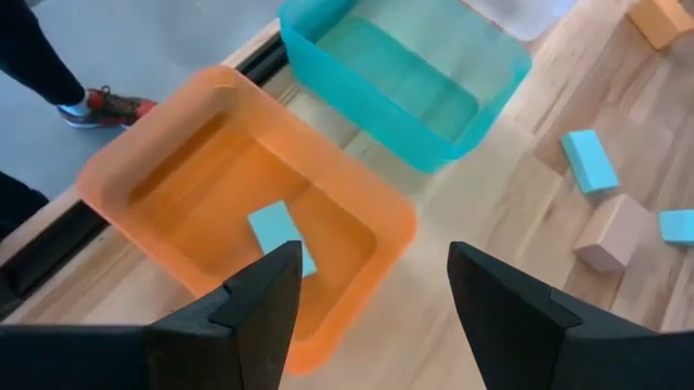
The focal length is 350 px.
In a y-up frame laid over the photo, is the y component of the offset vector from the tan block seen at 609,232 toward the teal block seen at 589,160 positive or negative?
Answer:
Positive
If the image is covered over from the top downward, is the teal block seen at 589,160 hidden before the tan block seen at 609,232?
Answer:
Yes
